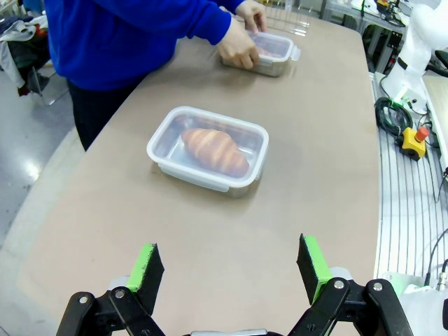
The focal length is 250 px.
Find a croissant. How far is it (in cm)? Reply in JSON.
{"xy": [215, 150], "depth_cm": 43.6}
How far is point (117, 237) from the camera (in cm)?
38.9
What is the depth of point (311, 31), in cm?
78.8
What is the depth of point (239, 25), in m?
0.530
